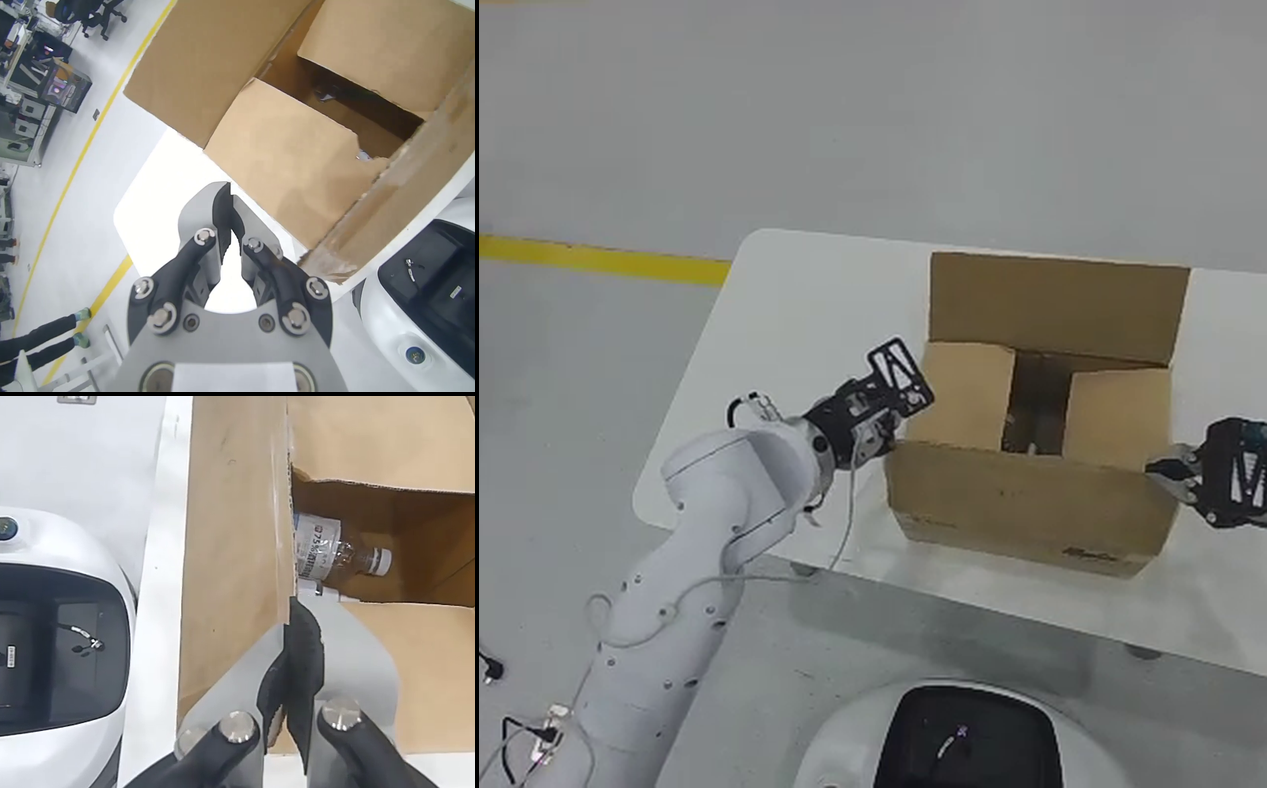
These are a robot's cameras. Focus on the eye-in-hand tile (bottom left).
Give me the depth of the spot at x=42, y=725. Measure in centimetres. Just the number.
67.2

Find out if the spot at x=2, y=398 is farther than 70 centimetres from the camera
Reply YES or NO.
YES

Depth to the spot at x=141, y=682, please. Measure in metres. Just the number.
0.391

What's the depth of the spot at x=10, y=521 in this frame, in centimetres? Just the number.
73.1

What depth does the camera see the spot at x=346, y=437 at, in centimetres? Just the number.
29.9

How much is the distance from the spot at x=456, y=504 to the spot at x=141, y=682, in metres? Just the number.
0.347

